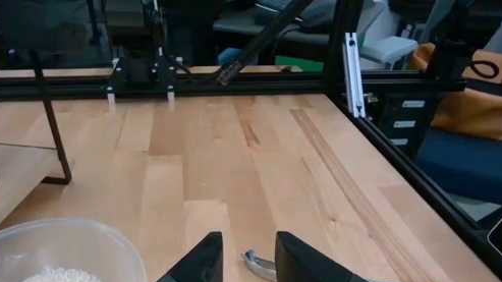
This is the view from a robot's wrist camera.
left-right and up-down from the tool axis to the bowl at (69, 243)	134mm to the left, 83mm down
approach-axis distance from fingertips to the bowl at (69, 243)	145mm
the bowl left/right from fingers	134mm to the left
